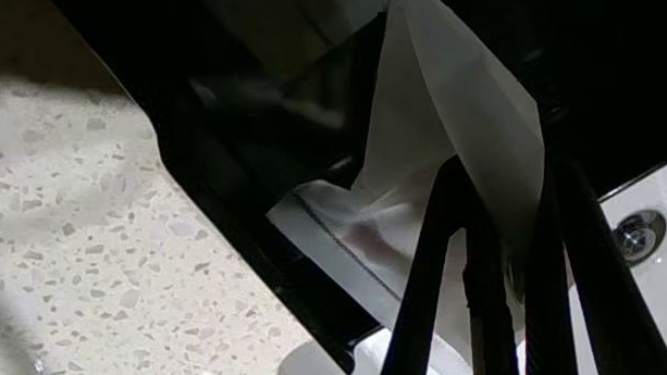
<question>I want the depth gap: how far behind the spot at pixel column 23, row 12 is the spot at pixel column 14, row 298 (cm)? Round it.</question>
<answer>4</answer>
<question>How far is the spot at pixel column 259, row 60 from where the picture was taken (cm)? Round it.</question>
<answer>17</answer>
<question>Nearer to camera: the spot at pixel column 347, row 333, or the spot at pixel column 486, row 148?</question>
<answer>spot at pixel column 486, row 148</answer>
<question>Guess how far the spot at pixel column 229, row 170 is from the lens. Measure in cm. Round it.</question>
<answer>17</answer>
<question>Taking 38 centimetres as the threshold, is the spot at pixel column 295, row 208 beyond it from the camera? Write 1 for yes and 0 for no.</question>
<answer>0</answer>
